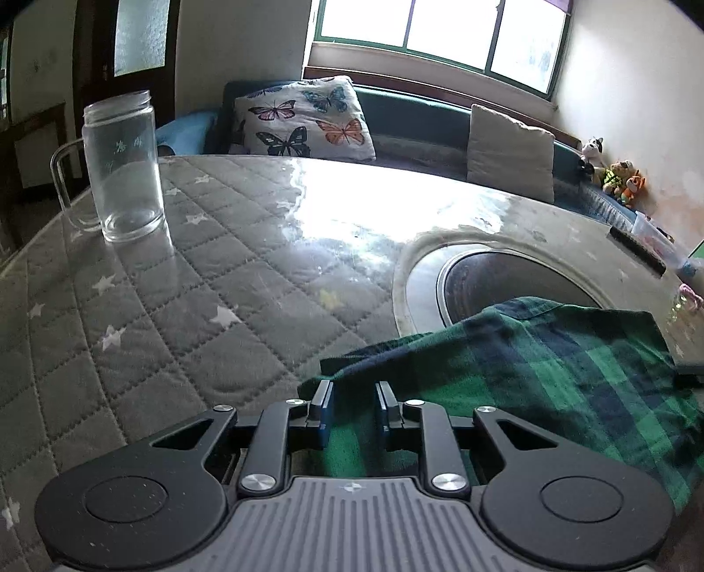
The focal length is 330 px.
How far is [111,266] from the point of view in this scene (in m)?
0.241

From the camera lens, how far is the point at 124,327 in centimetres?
19.6

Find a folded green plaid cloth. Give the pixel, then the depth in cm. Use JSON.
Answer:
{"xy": [550, 365], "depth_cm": 20.2}

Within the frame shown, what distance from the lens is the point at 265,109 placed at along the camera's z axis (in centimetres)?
127.3

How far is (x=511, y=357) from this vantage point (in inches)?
7.48

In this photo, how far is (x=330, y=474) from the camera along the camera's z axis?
129 mm

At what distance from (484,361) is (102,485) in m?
0.187

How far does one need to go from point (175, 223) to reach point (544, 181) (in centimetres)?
198.7

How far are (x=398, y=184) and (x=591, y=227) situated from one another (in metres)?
0.429

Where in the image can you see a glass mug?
[121, 167]

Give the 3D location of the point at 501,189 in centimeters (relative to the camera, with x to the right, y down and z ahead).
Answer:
(82.4, -67.9, 163.9)

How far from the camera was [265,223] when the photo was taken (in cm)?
32.0

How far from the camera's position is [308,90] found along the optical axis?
1.324 metres

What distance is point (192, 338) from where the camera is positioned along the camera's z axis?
0.661 ft

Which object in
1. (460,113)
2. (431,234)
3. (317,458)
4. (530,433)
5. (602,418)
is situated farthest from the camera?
(460,113)

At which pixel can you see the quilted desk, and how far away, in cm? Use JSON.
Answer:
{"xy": [198, 308], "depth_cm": 22.2}

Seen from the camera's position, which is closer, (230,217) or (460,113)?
(230,217)

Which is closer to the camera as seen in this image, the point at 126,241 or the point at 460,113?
the point at 126,241

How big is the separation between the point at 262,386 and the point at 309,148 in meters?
1.370

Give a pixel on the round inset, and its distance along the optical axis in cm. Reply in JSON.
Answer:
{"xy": [423, 273], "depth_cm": 30.0}

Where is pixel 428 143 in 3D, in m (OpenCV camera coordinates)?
(0.413, -0.946, 1.661)
